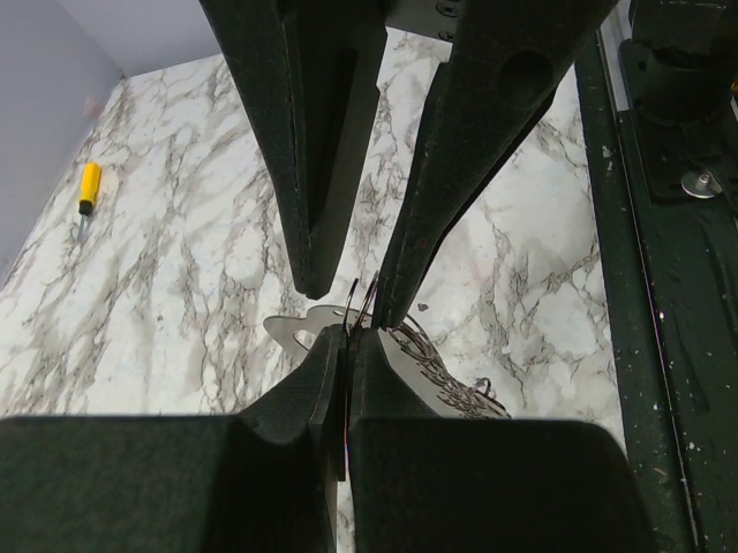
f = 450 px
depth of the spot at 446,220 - 95 millimetres
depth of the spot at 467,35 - 66 millimetres
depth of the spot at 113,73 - 778 millimetres
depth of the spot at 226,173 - 550 millimetres
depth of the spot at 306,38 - 82 millimetres
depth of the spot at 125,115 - 704 millimetres
